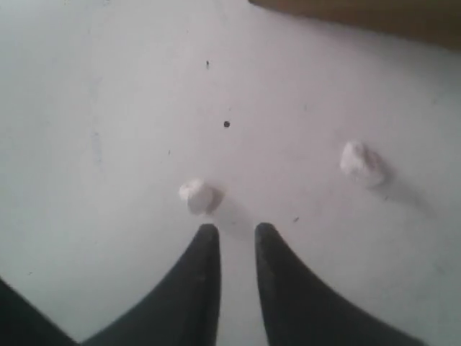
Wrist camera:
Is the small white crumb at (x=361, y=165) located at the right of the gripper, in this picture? Yes
